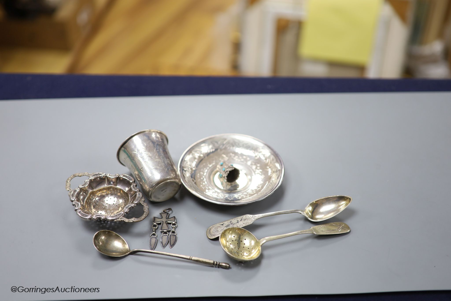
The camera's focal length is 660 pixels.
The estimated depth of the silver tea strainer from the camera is 25.5 in.
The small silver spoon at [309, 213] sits 25.4 in from the camera.
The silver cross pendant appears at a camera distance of 24.9 in.
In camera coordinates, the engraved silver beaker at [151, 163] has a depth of 25.2 in.
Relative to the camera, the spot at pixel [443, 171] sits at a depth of 27.7 in.
